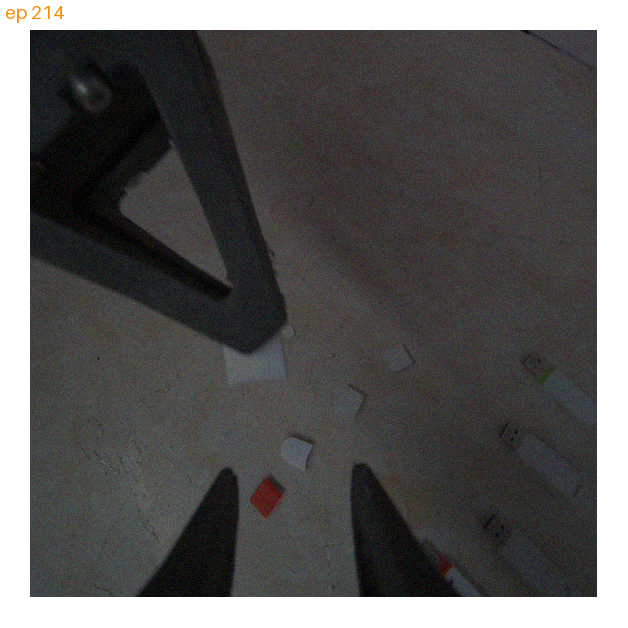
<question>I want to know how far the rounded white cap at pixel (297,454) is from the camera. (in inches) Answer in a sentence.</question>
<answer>Its depth is about 9.0 inches.</answer>
